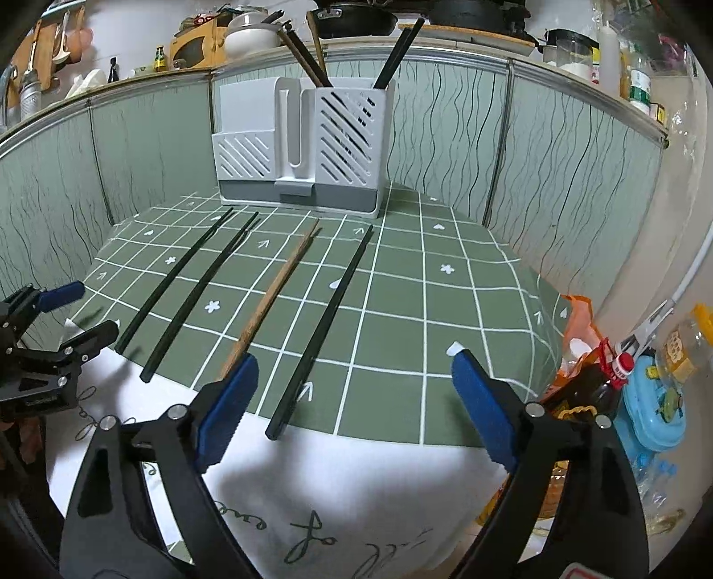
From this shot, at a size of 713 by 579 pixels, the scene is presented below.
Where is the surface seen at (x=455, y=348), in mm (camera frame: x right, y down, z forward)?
(73, 46, 184)

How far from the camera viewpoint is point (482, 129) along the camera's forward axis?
47.9 cm

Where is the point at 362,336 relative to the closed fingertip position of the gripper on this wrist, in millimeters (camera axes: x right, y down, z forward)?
(5, 0, 62)

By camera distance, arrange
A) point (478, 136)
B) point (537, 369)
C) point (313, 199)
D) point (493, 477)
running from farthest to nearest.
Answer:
point (478, 136) → point (313, 199) → point (537, 369) → point (493, 477)

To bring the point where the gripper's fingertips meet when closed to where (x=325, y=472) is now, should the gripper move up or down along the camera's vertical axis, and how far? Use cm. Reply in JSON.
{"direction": "down", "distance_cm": 6.0}

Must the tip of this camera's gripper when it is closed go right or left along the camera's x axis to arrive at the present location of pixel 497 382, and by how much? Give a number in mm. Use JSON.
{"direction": "right", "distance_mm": 52}

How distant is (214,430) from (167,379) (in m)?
0.118

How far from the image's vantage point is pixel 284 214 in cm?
34.0

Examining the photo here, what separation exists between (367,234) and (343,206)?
0.213ft

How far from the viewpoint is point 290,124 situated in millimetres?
284

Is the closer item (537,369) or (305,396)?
(305,396)

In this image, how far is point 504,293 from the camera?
0.228 m

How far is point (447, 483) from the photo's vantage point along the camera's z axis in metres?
0.111

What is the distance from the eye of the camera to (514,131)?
1.435ft

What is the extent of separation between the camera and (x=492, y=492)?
10.3cm

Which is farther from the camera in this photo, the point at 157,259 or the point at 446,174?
the point at 446,174

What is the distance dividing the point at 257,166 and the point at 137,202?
23.67 inches

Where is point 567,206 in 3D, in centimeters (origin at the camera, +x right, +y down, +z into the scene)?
(48.7, -17.9, 46.5)

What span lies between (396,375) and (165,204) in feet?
1.495

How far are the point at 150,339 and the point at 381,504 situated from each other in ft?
0.662

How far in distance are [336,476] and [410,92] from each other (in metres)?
0.669

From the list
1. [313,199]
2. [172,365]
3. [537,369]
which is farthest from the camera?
[313,199]

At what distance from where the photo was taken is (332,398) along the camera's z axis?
154mm

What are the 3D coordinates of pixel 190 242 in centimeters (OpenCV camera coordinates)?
(-19.4, -5.0, 28.1)

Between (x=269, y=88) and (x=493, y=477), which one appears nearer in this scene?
(x=493, y=477)

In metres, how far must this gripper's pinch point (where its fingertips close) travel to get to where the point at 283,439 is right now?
0.063

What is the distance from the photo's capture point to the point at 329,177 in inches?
12.47
